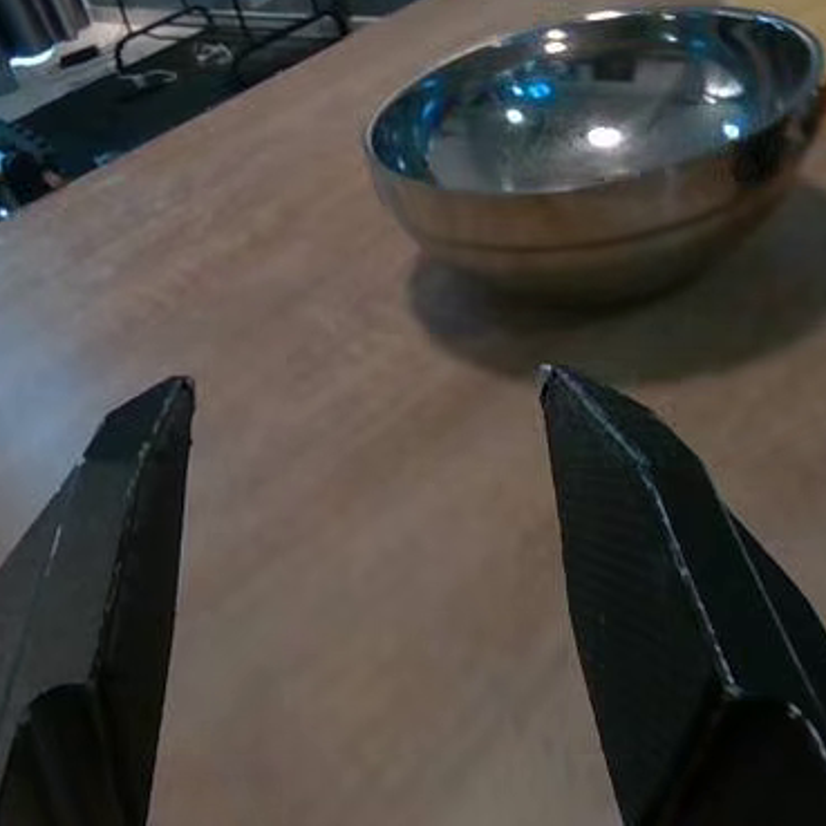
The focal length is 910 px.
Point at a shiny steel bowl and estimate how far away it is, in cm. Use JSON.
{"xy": [578, 160], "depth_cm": 36.2}
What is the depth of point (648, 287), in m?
0.310
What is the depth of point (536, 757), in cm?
21.3
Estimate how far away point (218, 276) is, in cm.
44.4
